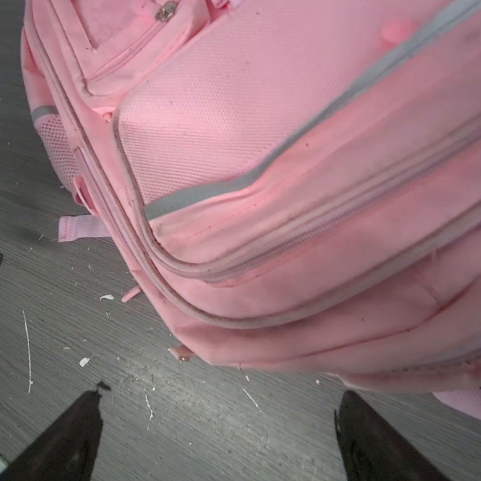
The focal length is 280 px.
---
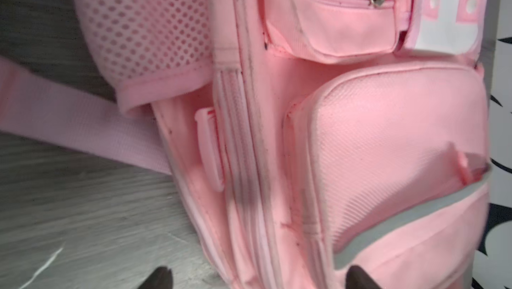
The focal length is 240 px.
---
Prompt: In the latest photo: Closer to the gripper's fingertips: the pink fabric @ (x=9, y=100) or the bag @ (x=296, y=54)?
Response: the bag

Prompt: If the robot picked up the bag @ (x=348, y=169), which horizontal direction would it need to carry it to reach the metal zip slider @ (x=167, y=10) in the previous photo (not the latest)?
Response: left

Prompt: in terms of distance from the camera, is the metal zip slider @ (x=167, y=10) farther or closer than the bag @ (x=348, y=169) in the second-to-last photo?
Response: farther

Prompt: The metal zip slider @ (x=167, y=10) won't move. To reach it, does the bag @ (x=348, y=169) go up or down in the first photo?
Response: up

